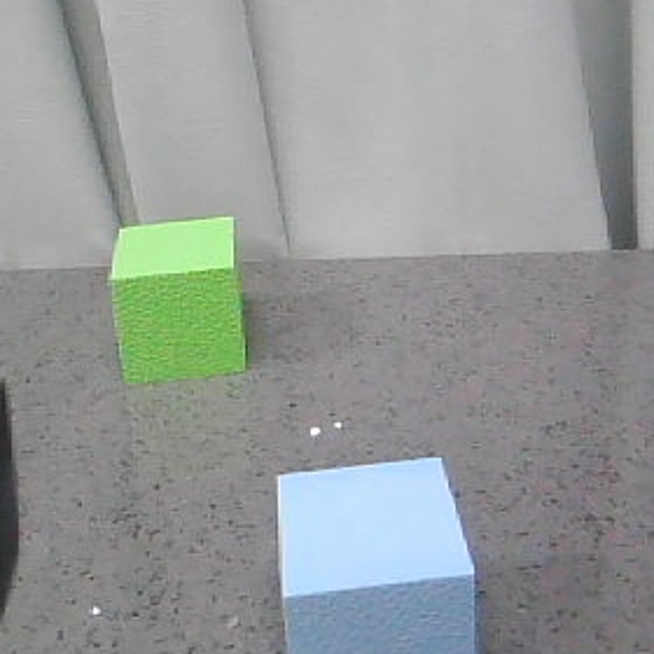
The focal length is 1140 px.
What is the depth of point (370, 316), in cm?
63.2
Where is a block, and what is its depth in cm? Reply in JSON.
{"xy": [374, 559], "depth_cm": 36.4}
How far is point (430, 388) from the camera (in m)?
0.561
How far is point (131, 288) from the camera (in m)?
0.555
